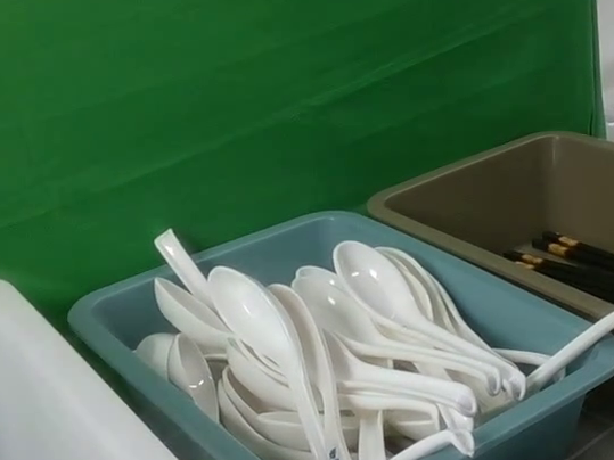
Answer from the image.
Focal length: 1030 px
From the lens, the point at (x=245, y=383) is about 62.0 centimetres away.
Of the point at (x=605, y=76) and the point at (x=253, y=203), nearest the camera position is the point at (x=253, y=203).
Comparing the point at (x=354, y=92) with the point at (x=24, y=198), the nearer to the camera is the point at (x=24, y=198).
